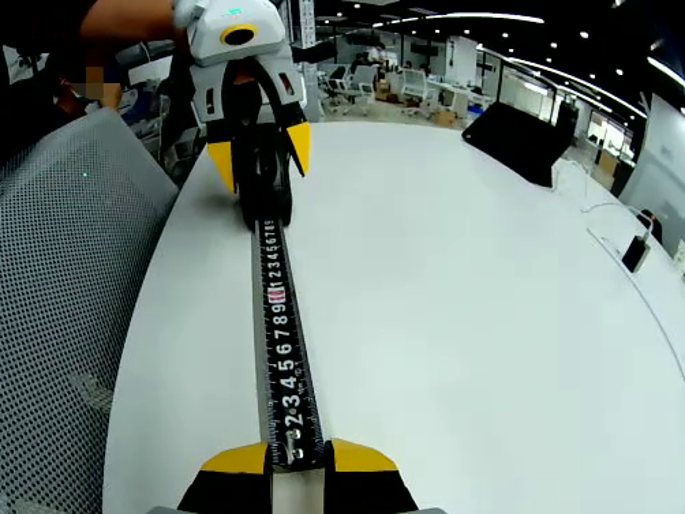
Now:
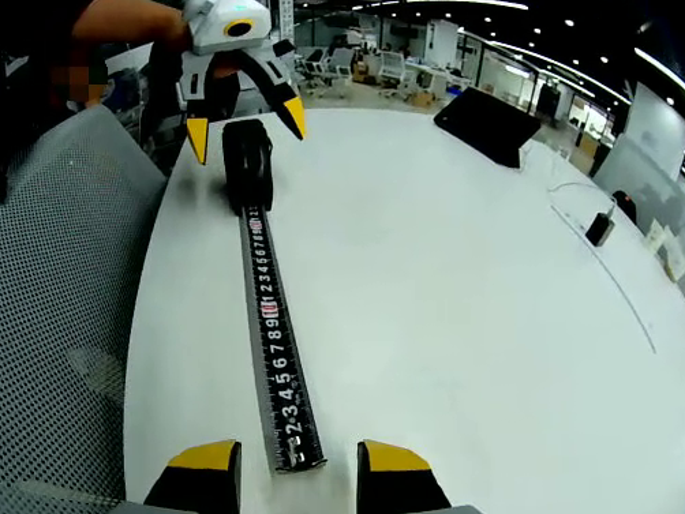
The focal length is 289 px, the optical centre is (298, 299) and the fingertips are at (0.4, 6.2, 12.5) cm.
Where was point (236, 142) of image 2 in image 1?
[249, 149]
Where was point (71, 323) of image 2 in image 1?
[65, 337]
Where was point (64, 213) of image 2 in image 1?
[62, 222]
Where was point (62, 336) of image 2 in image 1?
[54, 350]
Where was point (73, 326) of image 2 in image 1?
[67, 340]
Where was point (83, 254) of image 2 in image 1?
[80, 264]
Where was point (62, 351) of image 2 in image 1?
[53, 365]
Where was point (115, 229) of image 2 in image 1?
[118, 242]
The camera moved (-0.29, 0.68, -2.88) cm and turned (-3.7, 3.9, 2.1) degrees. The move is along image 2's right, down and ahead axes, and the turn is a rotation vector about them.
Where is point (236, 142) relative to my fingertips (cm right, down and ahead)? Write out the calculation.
Match in image 1: (249, 149)
Lens distortion: too large to triangulate
Estimated depth ≈ 25.4 cm
Right of the camera ≈ -6.2 cm
Down from the camera ≈ -15.7 cm
From the fingertips = (right, down, depth) − fingertips = (-6.2, -15.7, 25.4) − (0.4, 6.2, 12.5) = (-6.6, -21.9, 12.9) cm
Between the fingers? no
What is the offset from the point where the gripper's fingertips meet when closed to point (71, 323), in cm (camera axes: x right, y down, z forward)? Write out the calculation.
Match in image 1: (65, 337)
Lens distortion: too large to triangulate
Estimated depth ≈ 17.2 cm
Right of the camera ≈ -17.5 cm
Down from the camera ≈ 1.9 cm
From the fingertips = (right, down, depth) − fingertips = (-17.5, 1.9, 17.2) − (0.4, 6.2, 12.5) = (-17.9, -4.3, 4.7) cm
Between the fingers? no
